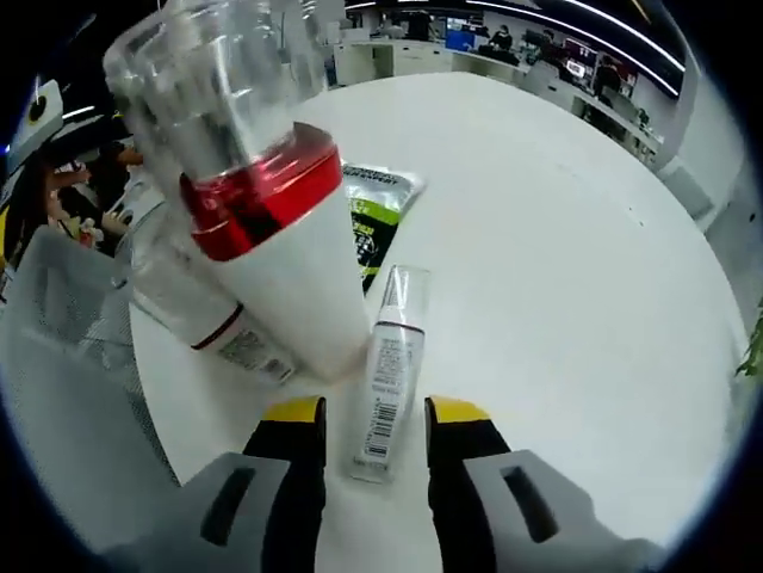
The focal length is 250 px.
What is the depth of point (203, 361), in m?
0.148
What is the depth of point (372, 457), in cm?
9.3
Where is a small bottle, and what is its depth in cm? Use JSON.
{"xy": [396, 352], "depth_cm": 12.2}
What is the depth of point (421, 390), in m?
0.138
